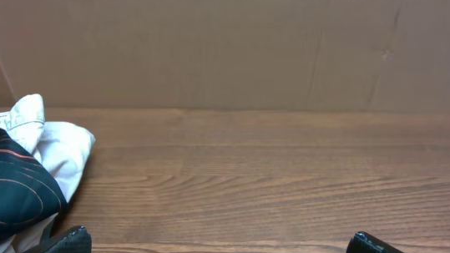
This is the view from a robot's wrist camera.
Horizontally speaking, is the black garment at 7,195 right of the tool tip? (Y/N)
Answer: N
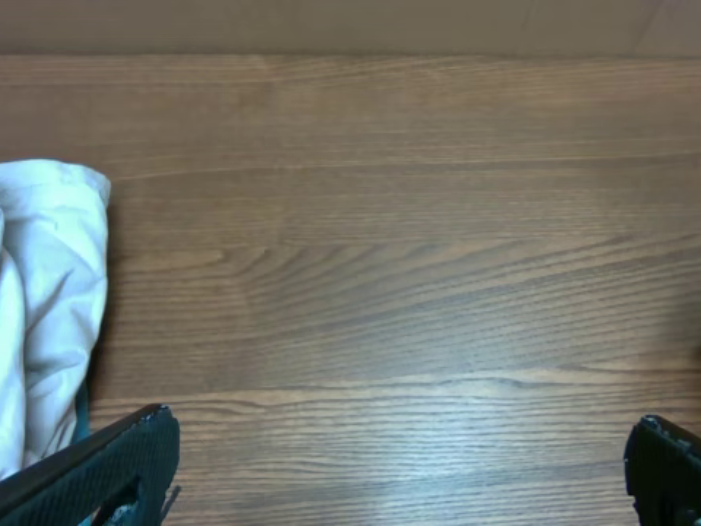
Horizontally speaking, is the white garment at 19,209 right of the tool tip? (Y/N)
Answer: N
